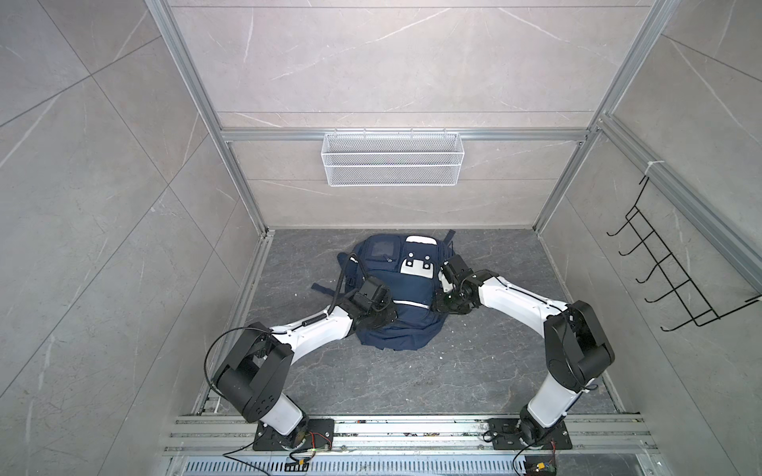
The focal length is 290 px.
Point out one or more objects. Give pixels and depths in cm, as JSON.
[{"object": "white wire mesh basket", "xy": [424, 162], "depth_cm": 89.7}, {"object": "aluminium base rail", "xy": [188, 447], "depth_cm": 74.5}]
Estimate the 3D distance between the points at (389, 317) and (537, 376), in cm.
47.9
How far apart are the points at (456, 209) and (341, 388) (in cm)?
79.5
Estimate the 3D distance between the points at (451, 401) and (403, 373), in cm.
15.2
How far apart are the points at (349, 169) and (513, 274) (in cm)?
71.8
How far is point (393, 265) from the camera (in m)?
1.006
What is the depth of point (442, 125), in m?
0.931
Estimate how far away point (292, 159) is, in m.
1.021
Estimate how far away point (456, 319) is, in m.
0.969
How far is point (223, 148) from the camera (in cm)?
94.8
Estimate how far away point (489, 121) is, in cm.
92.1
